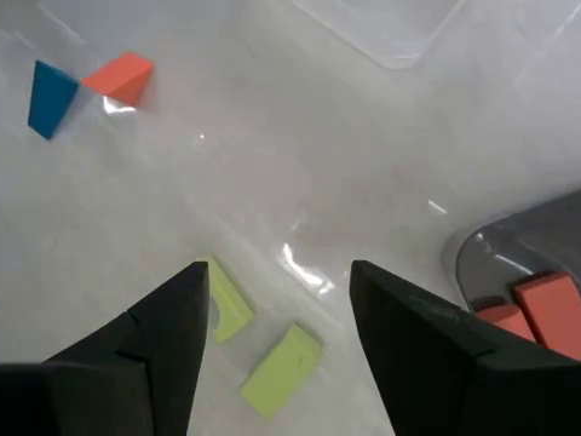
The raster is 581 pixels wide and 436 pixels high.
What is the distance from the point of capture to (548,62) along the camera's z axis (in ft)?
0.921

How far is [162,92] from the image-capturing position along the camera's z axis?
327 mm

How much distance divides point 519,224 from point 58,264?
0.377 m

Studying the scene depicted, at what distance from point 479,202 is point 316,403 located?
0.191m

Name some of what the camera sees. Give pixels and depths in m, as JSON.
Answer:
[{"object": "green arch", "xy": [226, 303], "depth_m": 0.287}, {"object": "green brick", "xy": [281, 367], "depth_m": 0.283}]

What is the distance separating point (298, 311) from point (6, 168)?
309 millimetres

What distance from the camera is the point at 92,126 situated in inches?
13.33

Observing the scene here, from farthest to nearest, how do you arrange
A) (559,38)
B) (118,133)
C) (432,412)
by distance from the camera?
(118,133) > (559,38) > (432,412)

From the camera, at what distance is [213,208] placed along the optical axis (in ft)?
1.051

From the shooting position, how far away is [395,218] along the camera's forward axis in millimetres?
298

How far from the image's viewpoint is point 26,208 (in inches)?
13.84

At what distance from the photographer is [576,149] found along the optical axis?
279 millimetres

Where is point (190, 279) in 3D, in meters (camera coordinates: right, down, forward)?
(-0.023, 0.014, 0.090)

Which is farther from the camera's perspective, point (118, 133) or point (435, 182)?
point (118, 133)

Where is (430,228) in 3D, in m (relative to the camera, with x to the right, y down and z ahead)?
(0.099, 0.007, 0.294)

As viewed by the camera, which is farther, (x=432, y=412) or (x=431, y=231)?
(x=431, y=231)

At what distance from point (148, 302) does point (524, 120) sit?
0.291 meters

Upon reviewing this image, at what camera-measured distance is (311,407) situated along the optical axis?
0.308 m
